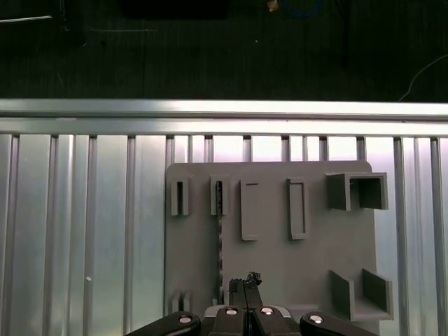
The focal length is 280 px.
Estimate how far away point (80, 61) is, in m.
1.090
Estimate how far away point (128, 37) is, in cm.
109.7
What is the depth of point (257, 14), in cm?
113.0
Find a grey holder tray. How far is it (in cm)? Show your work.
Position in the image: (297, 223)
Edges: (166, 245), (374, 245)
Apparent span = 374 - 166 = 208 px
Physical span ≈ 20.8 cm
Distance = focal length · physical span / apparent span = 280 · 20.8 / 208 = 28.0 cm
